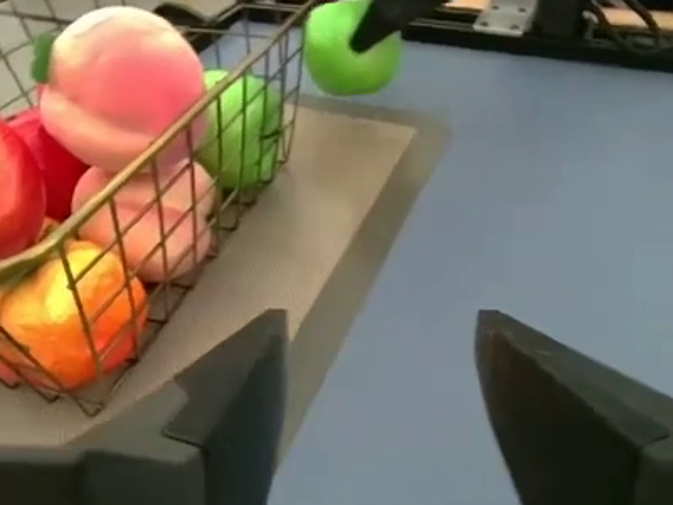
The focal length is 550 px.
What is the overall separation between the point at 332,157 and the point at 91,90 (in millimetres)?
231

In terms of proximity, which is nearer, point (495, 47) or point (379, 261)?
point (379, 261)

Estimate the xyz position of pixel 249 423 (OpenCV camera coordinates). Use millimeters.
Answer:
(-12, 24, 78)

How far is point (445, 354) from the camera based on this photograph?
0.291 meters

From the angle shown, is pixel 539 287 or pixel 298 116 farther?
pixel 298 116

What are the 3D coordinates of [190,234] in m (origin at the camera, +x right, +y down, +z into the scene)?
(-0.077, -0.009, 0.288)

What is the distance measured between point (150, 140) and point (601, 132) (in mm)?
378

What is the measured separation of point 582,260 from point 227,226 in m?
0.230

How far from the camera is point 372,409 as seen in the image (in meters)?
0.266

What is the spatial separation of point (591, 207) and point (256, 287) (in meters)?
0.237

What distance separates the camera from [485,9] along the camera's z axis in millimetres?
613

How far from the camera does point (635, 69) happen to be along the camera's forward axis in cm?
54.3

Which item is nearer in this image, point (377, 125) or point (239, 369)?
point (239, 369)

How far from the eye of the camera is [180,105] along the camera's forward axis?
238 mm

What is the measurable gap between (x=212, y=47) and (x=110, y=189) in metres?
0.452

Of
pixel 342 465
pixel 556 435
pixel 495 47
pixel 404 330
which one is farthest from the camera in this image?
pixel 495 47

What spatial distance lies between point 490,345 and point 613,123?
443mm

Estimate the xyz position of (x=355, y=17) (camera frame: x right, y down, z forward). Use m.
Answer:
(0.015, -0.184, 0.423)

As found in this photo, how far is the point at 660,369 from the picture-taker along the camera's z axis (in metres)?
0.280

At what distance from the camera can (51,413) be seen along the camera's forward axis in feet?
0.875

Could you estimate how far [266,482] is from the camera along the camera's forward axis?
0.090 m

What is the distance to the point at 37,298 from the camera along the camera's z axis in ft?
0.775

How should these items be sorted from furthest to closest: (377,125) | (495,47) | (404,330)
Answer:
(495,47) > (377,125) > (404,330)
